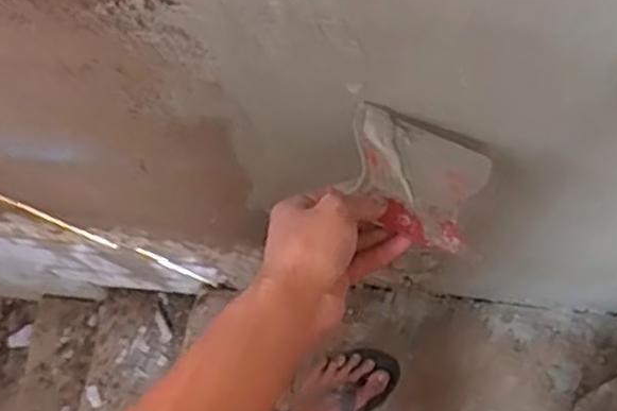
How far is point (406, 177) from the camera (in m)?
0.62
